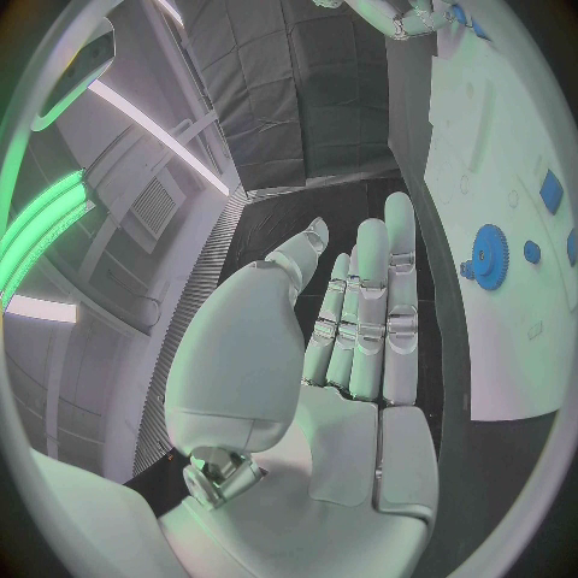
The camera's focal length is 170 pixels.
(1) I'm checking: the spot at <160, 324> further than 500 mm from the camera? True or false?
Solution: True.
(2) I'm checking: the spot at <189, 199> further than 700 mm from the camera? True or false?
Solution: True.
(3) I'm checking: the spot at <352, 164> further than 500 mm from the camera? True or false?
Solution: True.
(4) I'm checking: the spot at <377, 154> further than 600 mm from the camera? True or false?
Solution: True.
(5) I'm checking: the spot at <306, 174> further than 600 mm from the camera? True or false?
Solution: True.
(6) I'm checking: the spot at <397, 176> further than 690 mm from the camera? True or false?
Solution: True.
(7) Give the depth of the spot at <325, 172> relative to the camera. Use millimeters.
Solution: 1095
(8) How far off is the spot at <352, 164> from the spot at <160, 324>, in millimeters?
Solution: 1898
